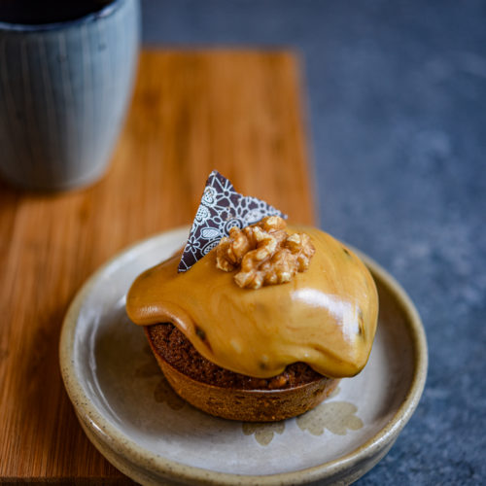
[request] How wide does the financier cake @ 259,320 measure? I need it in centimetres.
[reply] 7.7 centimetres
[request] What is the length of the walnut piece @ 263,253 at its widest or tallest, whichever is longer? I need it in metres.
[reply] 0.030 metres
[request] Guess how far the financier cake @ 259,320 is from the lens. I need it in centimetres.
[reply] 28.0 centimetres
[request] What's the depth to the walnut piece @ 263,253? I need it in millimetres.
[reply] 285 millimetres
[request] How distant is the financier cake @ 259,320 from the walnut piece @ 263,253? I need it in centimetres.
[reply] 2.1 centimetres
